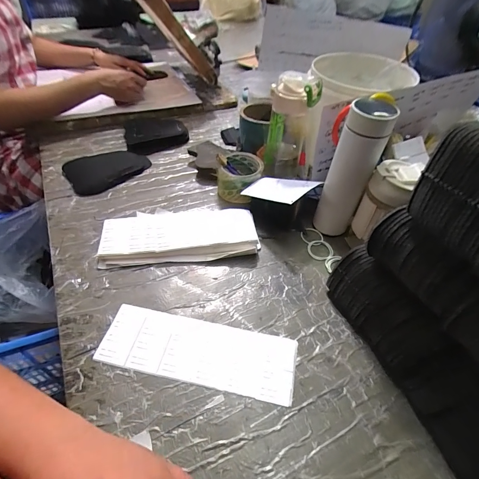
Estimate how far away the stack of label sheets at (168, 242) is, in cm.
52.5
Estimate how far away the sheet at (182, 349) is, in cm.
39.9
